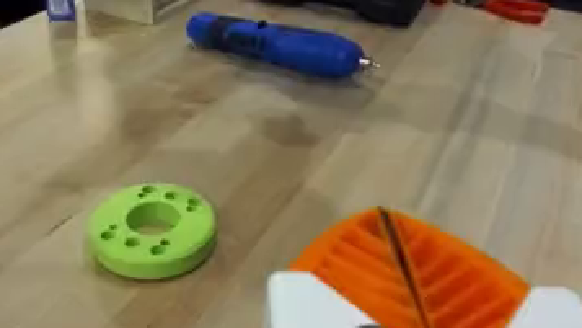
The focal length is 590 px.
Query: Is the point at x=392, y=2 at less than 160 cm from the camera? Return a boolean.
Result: true
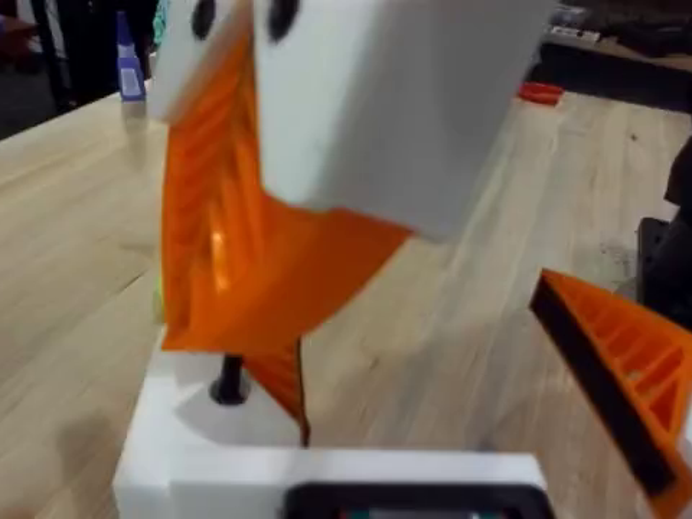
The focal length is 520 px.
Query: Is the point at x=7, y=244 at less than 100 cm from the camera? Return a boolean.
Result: true
